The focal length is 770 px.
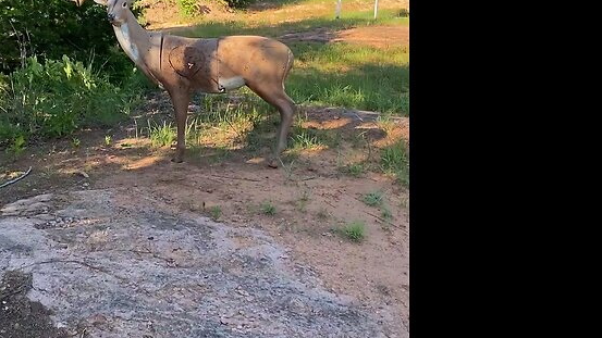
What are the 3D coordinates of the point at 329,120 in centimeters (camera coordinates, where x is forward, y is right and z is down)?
(676, 24, -42)

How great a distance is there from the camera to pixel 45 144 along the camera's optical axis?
5.89 m

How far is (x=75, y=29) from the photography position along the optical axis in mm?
6817

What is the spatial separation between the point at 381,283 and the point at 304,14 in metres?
12.7

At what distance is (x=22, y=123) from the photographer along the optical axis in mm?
6158

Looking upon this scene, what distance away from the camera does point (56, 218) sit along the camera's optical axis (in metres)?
4.11

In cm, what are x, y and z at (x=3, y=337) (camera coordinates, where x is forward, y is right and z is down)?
(282, -111, 64)

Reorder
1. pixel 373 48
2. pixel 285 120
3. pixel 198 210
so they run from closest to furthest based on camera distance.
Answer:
1. pixel 198 210
2. pixel 285 120
3. pixel 373 48

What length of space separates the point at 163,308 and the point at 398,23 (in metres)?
11.4

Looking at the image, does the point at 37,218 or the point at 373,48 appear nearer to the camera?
the point at 37,218

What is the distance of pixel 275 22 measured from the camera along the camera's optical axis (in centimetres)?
1477

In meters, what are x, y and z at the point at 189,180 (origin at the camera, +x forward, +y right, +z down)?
(5.11, -0.73, 0.08)

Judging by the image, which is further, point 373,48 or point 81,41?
point 373,48

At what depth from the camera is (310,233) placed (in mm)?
4374

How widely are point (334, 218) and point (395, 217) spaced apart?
1.31ft

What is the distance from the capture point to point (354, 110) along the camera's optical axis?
7130 millimetres

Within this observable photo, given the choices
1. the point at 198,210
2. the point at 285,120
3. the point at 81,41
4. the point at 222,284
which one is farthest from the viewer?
the point at 81,41

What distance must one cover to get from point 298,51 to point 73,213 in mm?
6741

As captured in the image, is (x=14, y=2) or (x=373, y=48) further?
(x=373, y=48)

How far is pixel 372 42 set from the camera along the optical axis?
11363mm

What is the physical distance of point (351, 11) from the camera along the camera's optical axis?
16.3 meters

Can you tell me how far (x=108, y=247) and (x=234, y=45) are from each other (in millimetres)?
2062

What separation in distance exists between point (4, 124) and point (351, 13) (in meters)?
10.8
